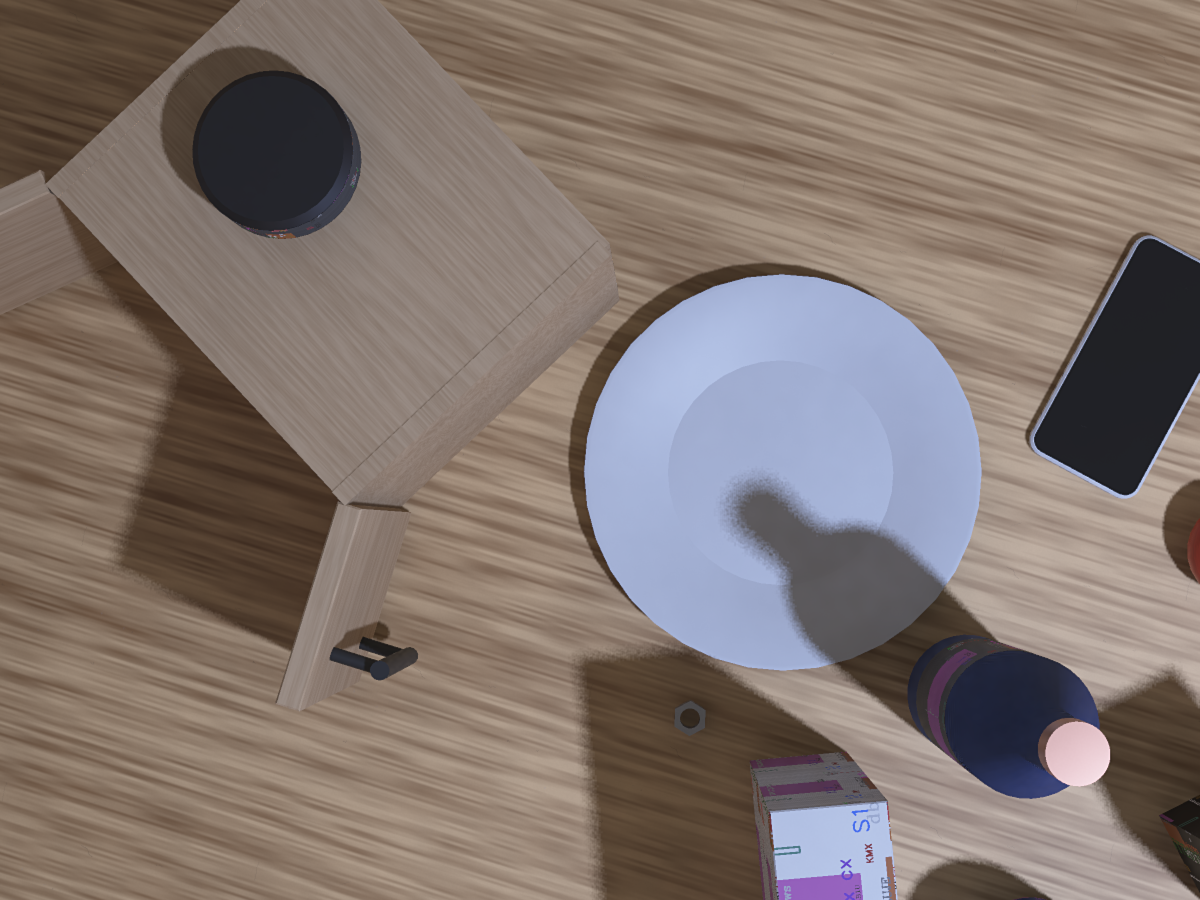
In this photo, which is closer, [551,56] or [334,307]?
[334,307]

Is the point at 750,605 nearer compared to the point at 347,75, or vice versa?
the point at 347,75

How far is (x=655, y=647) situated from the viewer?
1140 millimetres

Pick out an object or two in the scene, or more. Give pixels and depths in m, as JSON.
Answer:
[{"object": "phone", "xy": [1127, 373], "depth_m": 1.129}, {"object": "nut", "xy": [686, 728], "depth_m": 1.127}]

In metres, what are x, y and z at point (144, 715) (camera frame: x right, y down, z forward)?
(-0.294, 0.171, 1.149)

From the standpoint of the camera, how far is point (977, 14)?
115.1 cm

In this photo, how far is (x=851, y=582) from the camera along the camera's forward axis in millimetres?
1130

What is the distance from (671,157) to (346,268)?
0.280 m

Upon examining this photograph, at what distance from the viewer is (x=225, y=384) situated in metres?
1.157

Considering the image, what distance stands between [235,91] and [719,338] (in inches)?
13.98

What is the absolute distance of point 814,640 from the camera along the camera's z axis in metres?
1.120

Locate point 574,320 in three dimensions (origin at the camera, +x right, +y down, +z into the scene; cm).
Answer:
(-1.5, -7.7, 106.1)

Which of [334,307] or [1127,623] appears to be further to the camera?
[1127,623]

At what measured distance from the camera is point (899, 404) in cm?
113.3

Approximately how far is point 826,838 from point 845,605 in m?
0.228

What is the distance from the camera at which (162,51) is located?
1.168 meters

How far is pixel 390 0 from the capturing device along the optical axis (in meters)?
1.165

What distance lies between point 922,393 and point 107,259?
20.79 inches
